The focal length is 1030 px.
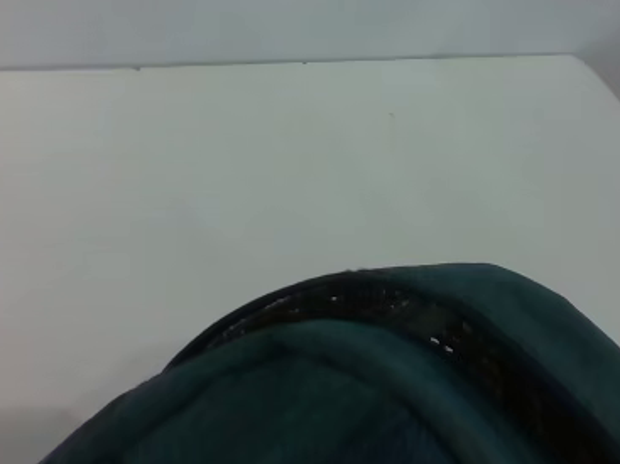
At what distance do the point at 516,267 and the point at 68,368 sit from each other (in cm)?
32.1

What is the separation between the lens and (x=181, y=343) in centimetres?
43.2

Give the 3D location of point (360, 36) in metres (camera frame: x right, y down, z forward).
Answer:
(0.032, -0.123, 0.641)

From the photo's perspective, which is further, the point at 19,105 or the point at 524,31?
the point at 524,31

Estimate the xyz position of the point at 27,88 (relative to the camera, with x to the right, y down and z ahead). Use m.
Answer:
(-0.129, -0.066, 0.473)

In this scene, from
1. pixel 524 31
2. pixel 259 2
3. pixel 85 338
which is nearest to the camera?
pixel 85 338

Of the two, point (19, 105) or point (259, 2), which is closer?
point (19, 105)

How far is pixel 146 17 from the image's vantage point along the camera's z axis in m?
0.497

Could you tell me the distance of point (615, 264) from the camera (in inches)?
27.68

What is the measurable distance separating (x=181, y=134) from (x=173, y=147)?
0.045ft

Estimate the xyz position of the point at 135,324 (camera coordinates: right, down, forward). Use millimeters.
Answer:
(-71, 38, 424)

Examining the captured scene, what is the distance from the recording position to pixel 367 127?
2.059ft

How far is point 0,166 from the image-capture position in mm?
436

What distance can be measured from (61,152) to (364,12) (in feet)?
0.762

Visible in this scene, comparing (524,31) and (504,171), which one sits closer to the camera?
(504,171)

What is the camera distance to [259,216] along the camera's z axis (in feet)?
1.689

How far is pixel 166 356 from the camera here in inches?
16.64

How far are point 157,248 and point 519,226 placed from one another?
28.4cm

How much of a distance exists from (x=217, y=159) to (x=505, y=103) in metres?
0.313

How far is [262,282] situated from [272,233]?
0.118 ft

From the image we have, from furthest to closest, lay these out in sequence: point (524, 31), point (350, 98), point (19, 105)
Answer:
1. point (524, 31)
2. point (350, 98)
3. point (19, 105)

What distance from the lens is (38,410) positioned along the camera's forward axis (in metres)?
0.372

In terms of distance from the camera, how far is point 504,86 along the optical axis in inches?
30.69
